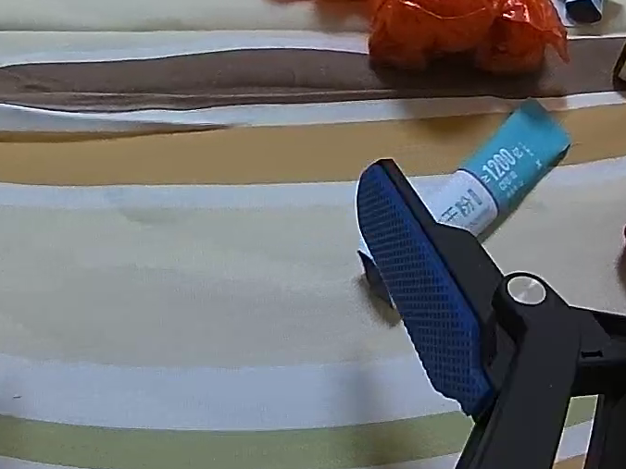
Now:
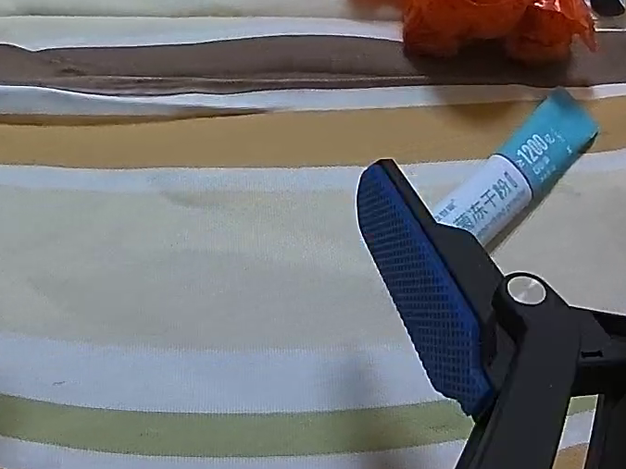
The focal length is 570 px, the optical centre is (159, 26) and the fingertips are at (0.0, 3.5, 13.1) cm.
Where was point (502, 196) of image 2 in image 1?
[465, 213]
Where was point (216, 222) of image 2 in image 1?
[172, 240]
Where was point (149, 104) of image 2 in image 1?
[109, 121]
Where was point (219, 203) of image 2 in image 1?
[176, 221]
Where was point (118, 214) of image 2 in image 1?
[76, 231]
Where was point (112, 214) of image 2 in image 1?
[70, 231]
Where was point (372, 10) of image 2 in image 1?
[340, 21]
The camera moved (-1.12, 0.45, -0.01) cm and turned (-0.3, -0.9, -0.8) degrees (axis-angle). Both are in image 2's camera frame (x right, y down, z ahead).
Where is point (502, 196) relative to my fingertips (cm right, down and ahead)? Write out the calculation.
Same point in image 1: (465, 213)
Lens distortion: too large to triangulate
Depth ≈ 13.7 cm
Right of the camera ≈ 9.9 cm
Down from the camera ≈ 4.9 cm
Offset = (right, down, depth) − fingertips = (9.9, 4.9, 13.7) − (0.0, 3.5, 13.1) = (9.9, 1.4, 0.6) cm
Between the fingers? no
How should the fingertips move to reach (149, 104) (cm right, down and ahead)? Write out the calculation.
Same point in image 1: (109, 121)
Lens distortion: small
Corrected for the turn = (109, 121) rotated by (0.3, 0.9, 0.8) degrees = (117, 117)
Parallax in x = 117 − 149 = -32 px
Pixels from centre = 117 − 159 = -42 px
Depth = (focal length × move right − pixels from centre × move ahead) / parallax = (570 × (-1.12) − (-42) × (-0.01)) / (-32) = (-638.4 − 0.42) / (-32) = -638.82 / (-32) = 20.0 cm
Right of the camera = (x − centre x) × depth / focal length = (149 − 159) × 20.0 / 570 = -0.4 cm
Down from the camera = (y − centre y) × depth / focal length = (104 − 26) × 20.0 / 570 = 2.7 cm
Offset = (right, down, depth) − fingertips = (-0.4, 2.7, 20.0) − (0.0, 3.5, 13.1) = (-0.4, -0.8, 6.9) cm
Between the fingers? no
